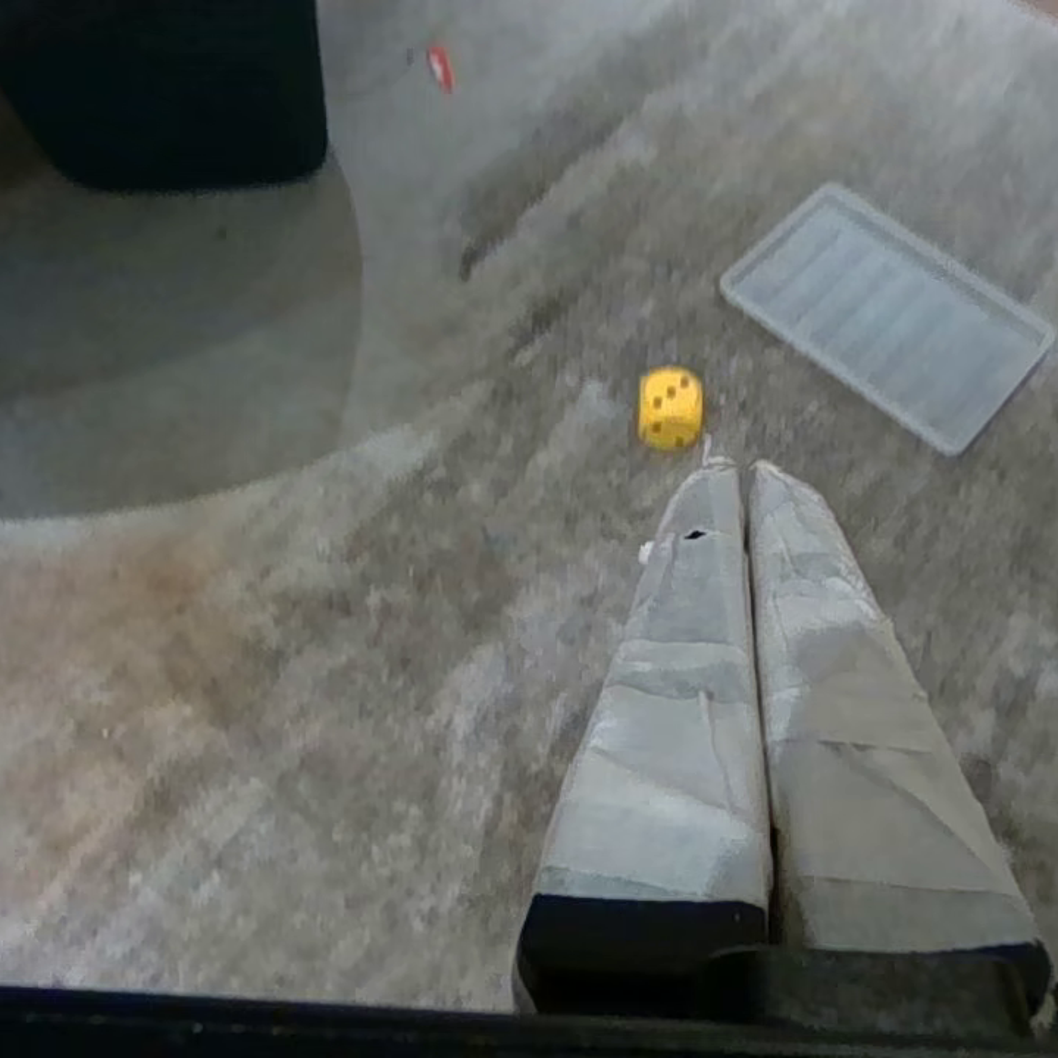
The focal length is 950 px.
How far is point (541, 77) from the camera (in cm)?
98.1
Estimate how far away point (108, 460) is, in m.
0.758
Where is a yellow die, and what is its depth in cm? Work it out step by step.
Position in the image: (672, 387)
Opposite edges: (670, 368), (670, 448)
Span in the image = 448 - 368 = 80 px
Actual span: about 6.5 cm
Distance = focal length * actual span / span in the image = 950 * 6.5 / 80 = 77.2 cm
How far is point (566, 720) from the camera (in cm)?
69.3
